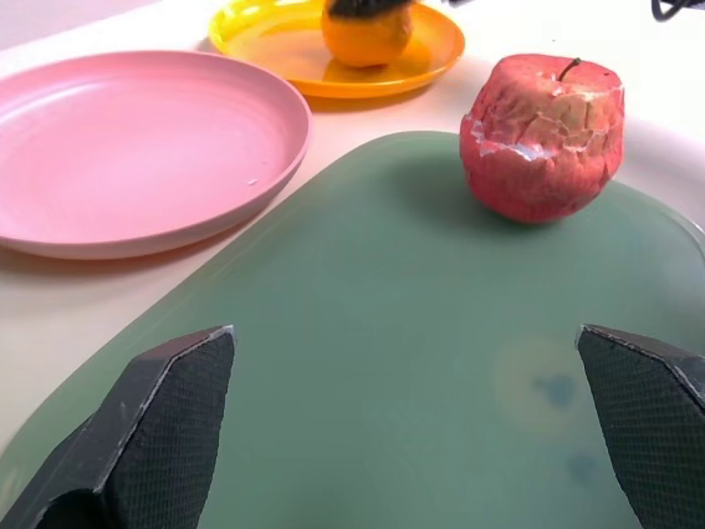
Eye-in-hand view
| the apple depth (from camera) | 212mm |
| required jaw opening for the apple | 74mm |
